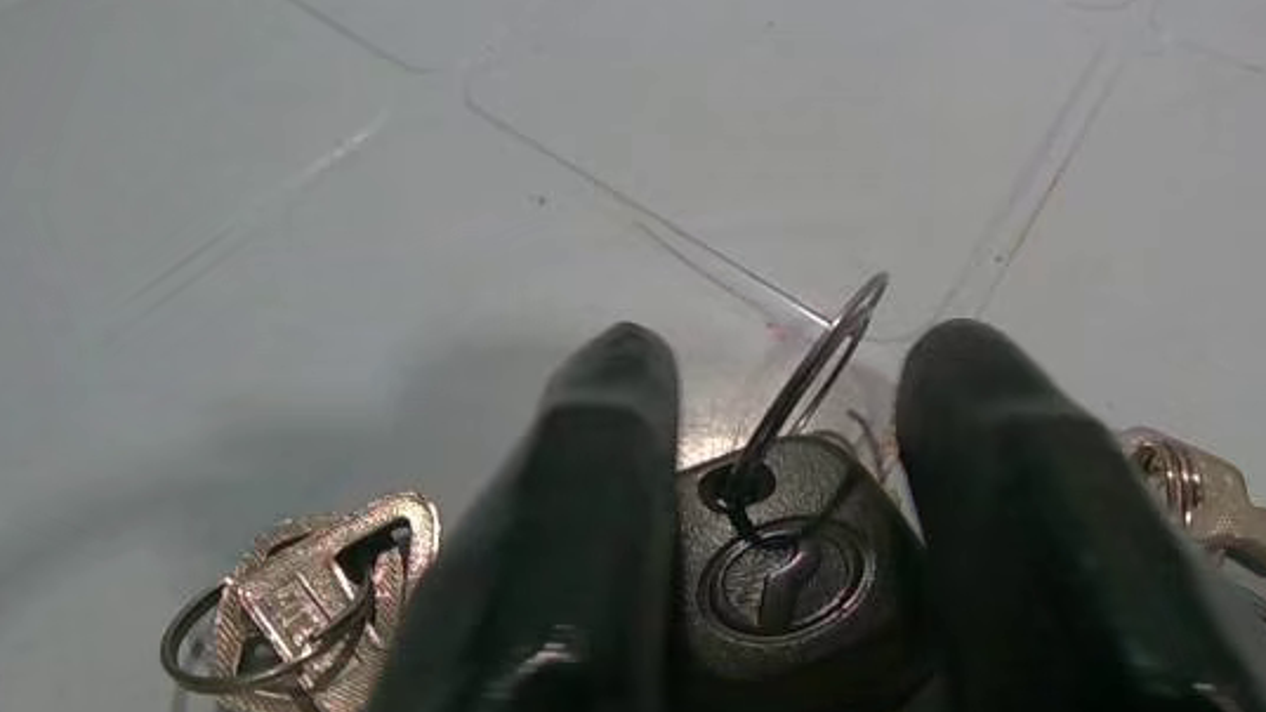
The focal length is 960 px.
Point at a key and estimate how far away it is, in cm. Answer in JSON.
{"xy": [798, 651], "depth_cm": 8.6}
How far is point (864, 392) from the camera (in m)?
0.123
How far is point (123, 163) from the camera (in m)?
0.163
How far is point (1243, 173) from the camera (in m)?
0.152
